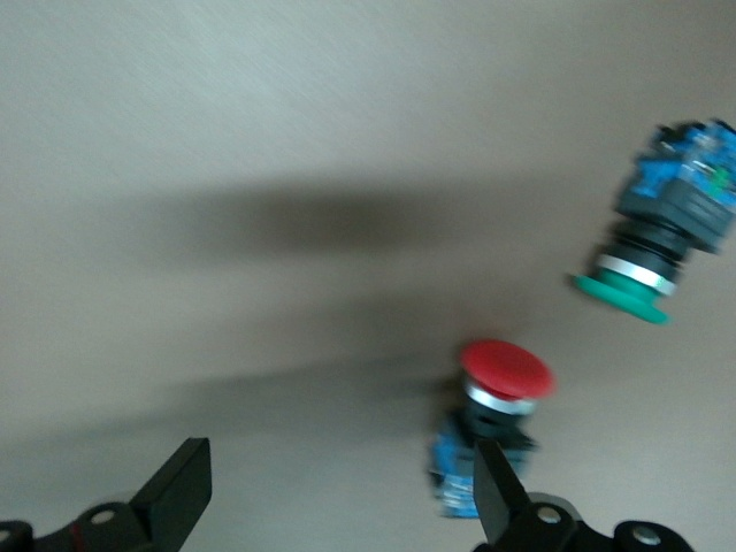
sensor-to-red button distance = 7.5 inches.
longest side of the red button = 1.5 inches.
